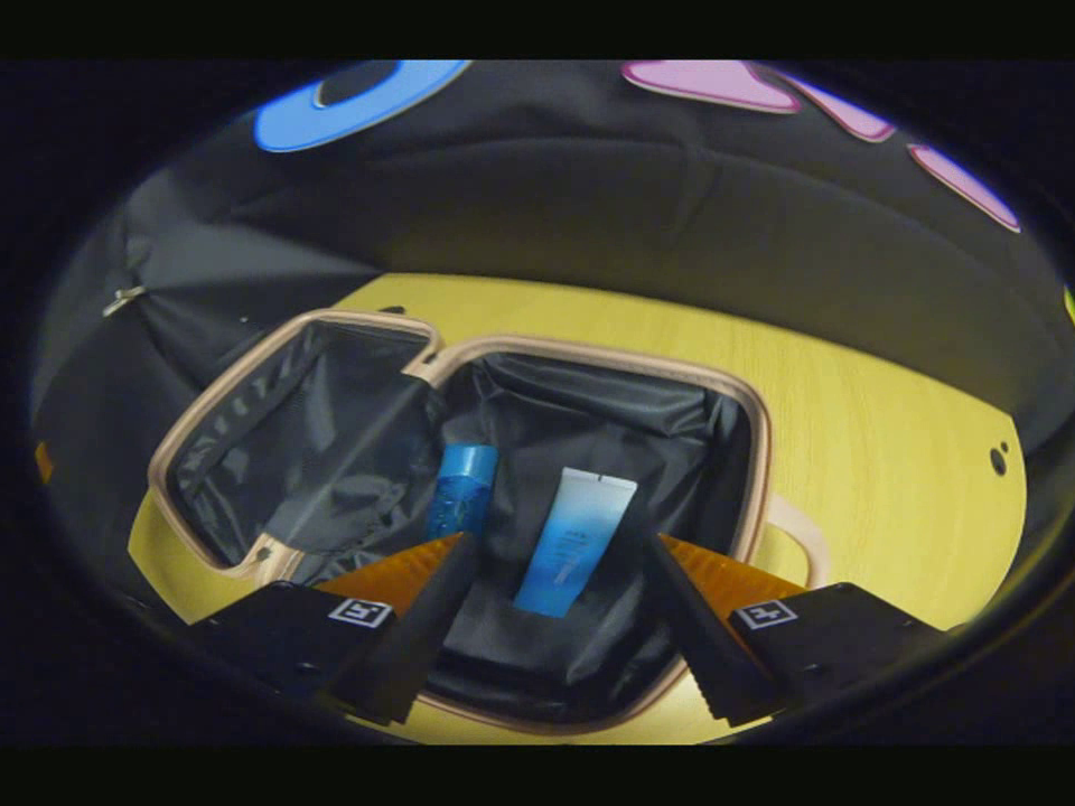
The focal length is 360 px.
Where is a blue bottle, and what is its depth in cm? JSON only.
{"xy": [470, 460], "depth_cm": 21.2}
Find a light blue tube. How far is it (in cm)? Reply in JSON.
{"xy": [590, 502], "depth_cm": 21.4}
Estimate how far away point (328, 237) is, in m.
0.347
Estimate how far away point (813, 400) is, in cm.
26.2
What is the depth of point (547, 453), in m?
0.237
